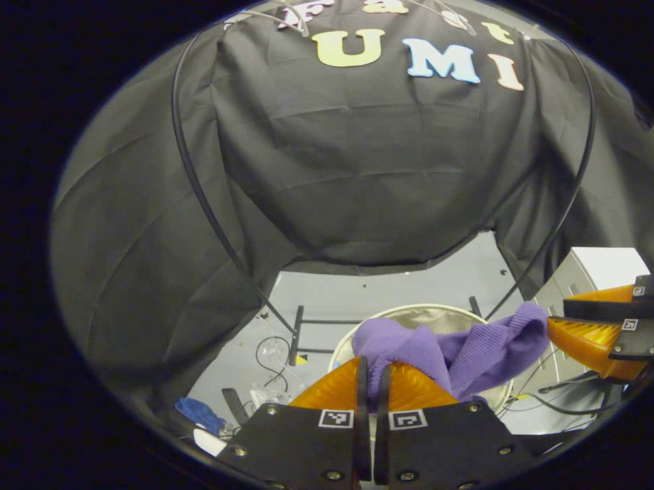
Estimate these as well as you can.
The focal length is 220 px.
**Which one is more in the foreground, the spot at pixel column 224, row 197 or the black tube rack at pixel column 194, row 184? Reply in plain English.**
Should be the black tube rack at pixel column 194, row 184.

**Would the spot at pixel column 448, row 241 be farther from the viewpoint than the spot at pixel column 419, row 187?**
yes

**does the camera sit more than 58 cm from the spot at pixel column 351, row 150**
yes

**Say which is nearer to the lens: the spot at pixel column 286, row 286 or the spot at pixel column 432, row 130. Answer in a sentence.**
The spot at pixel column 432, row 130 sits closer.

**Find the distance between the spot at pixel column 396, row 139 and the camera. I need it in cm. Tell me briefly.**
74.1 cm or so.

